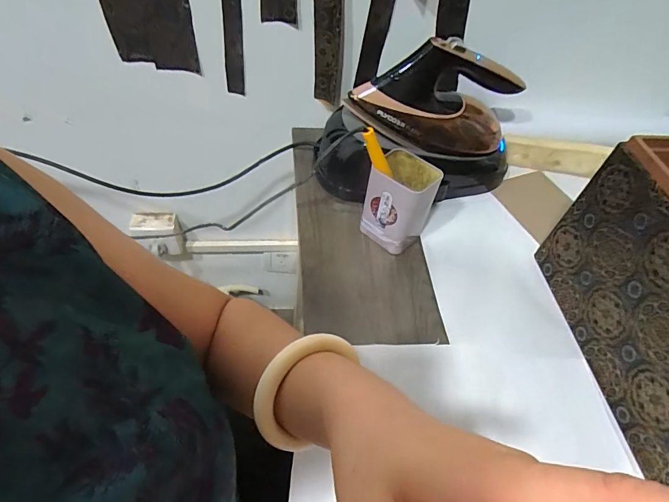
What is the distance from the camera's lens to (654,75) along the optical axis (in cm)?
89.4

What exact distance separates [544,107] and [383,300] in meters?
0.69

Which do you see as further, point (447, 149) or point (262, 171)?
point (262, 171)

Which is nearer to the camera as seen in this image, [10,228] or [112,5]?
[10,228]

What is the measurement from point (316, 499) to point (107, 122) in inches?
24.56

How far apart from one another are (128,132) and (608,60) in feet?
3.04

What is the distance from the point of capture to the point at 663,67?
2.885 feet

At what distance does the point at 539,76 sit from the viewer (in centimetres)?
84.2

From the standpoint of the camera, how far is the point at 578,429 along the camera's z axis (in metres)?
0.46

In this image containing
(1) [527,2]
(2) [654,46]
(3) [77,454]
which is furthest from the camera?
(2) [654,46]

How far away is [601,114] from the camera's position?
3.095 feet

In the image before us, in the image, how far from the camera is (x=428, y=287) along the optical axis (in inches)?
20.53

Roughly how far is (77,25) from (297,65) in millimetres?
295

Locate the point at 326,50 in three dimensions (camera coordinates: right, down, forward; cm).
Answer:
(-1.0, -26.8, 55.4)

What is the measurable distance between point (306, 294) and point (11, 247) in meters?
0.35

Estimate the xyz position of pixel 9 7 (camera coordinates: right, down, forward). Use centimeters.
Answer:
(-43.7, -32.7, 55.9)

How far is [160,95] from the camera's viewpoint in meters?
0.62

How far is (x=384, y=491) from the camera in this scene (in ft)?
0.49

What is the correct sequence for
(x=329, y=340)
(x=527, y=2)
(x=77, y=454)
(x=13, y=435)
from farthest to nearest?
(x=527, y=2) → (x=329, y=340) → (x=77, y=454) → (x=13, y=435)

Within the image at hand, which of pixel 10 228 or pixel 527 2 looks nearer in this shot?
pixel 10 228

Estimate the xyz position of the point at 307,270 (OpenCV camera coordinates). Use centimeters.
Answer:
(-3.3, 2.4, 51.1)

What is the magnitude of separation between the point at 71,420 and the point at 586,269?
1.672 feet

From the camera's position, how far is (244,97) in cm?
62.9
